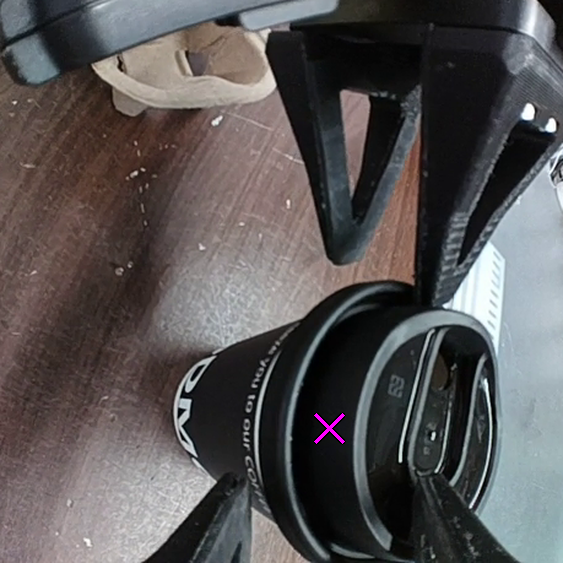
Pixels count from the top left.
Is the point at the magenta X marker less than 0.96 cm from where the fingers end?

no

